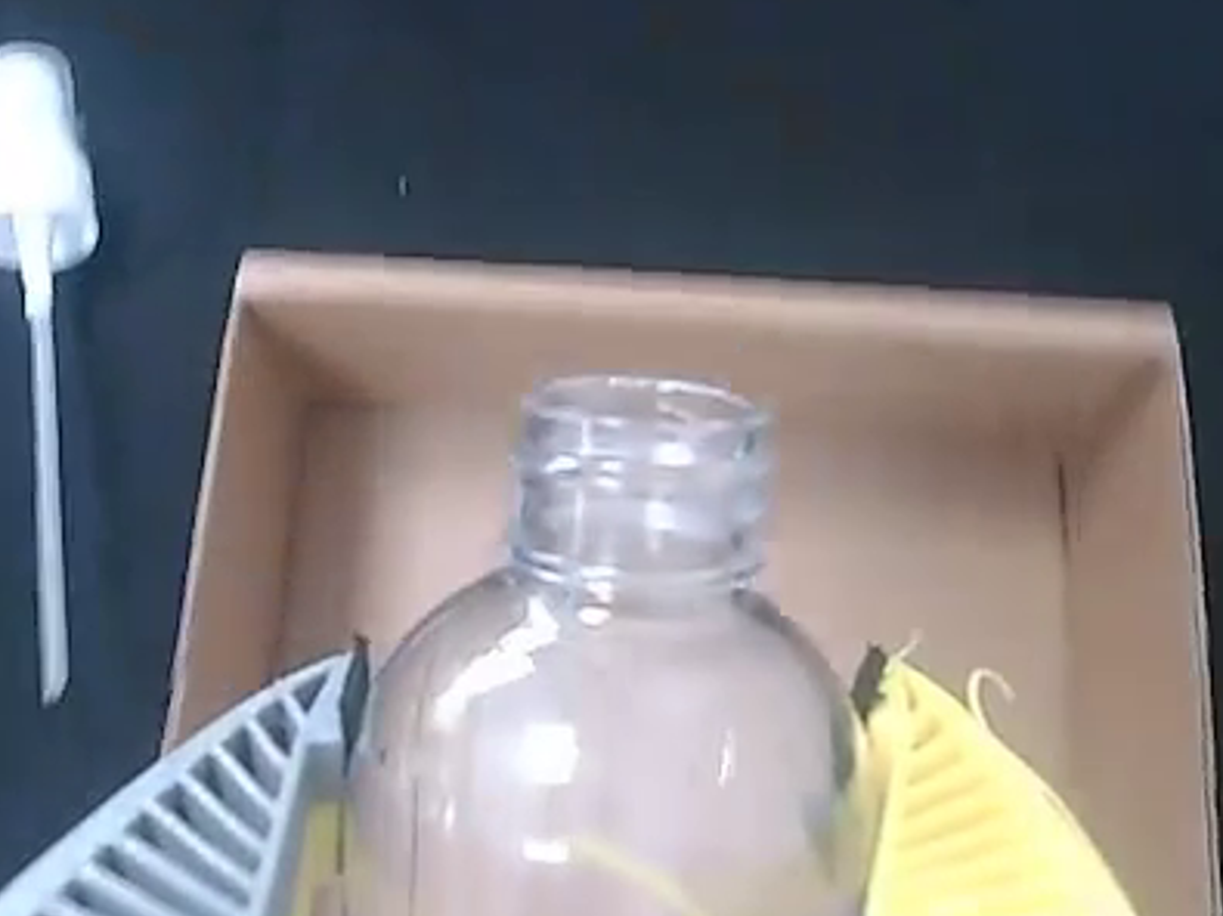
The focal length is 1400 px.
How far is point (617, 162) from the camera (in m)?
0.296
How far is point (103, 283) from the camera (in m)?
0.295
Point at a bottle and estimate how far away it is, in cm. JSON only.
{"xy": [599, 784], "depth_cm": 10.3}
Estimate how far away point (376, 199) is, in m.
0.297
